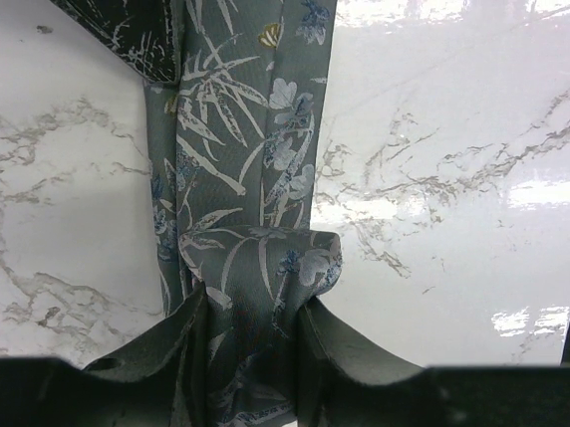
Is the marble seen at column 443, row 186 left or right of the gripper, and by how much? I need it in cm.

right 8.6 centimetres

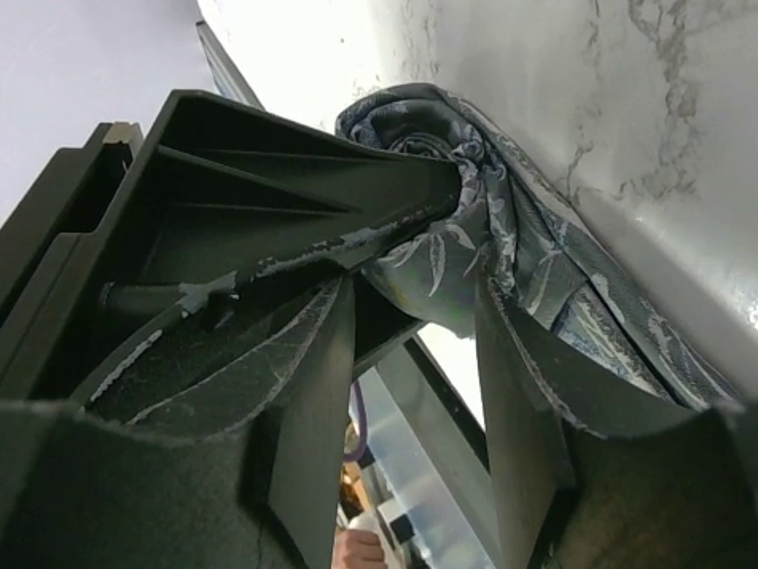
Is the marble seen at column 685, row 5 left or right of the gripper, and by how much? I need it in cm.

right 4.4 centimetres

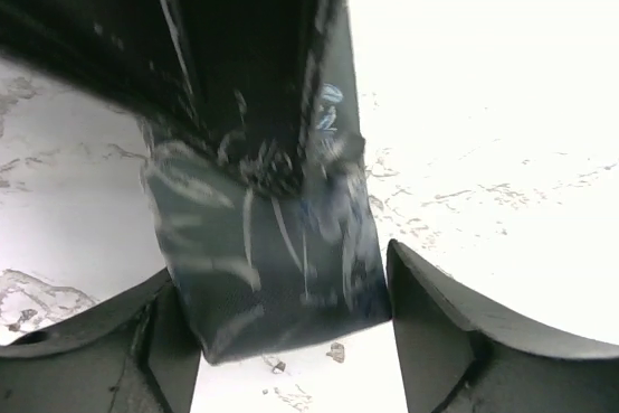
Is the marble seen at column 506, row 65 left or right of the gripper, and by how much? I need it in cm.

right 6.9 centimetres

